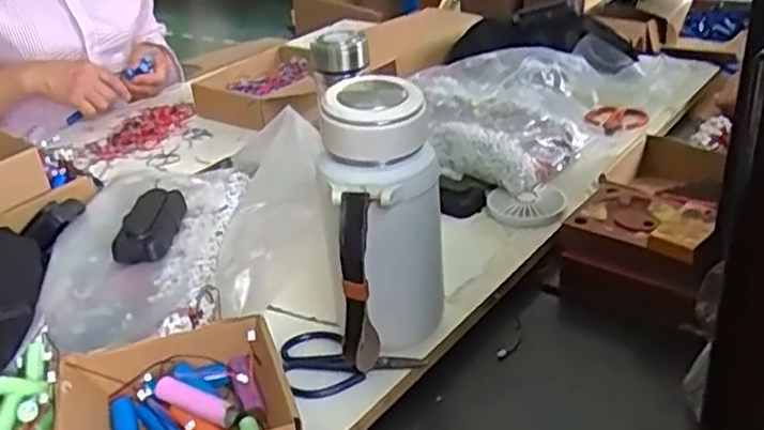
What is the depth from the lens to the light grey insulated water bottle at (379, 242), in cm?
57.9
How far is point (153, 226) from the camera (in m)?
0.711
